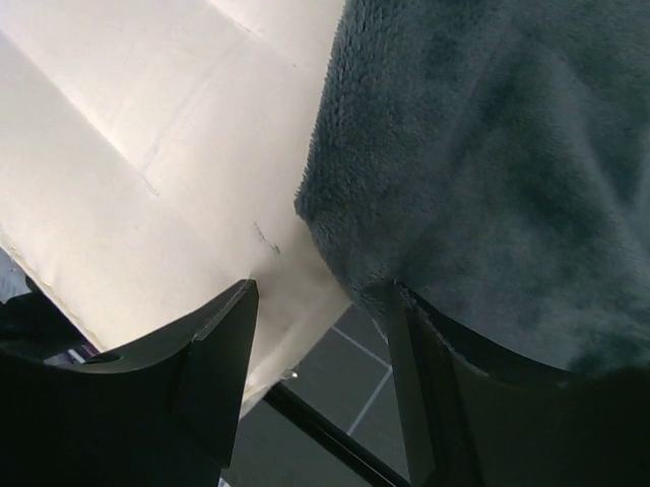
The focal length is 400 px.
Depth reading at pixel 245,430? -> 342 millimeters.
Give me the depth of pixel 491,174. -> 142 millimeters.
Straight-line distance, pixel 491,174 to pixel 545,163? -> 19 millimeters.
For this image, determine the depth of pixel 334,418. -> 300 millimeters.
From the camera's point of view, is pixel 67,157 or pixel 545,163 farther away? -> Pixel 67,157.
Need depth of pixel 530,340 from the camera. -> 157 millimeters.
